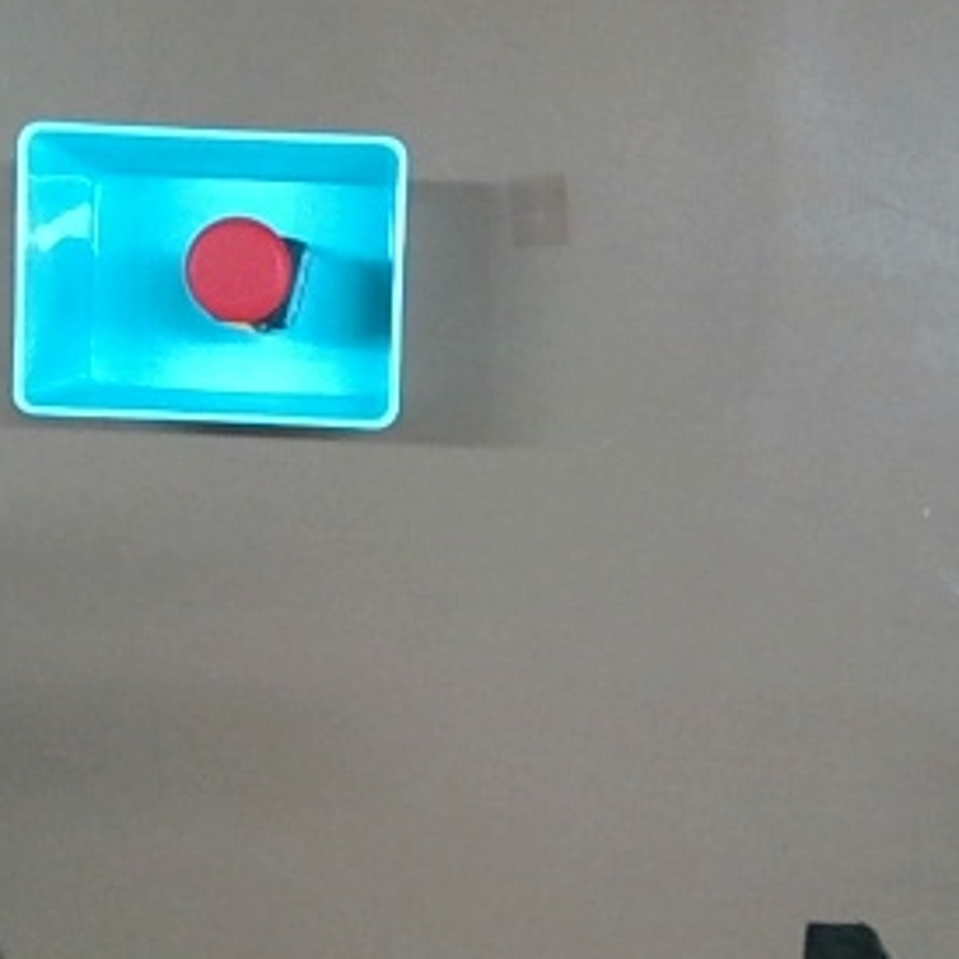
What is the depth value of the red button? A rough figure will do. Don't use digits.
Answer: Forty-nine centimetres.
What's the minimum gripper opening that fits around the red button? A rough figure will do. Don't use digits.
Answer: Four centimetres.
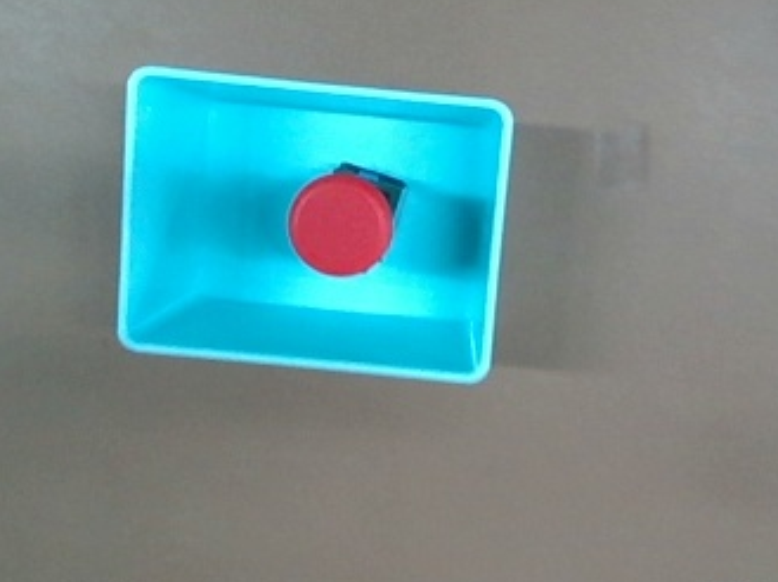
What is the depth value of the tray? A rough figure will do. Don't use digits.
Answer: Thirty-eight centimetres.
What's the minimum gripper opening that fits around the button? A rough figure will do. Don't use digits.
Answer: Four centimetres.
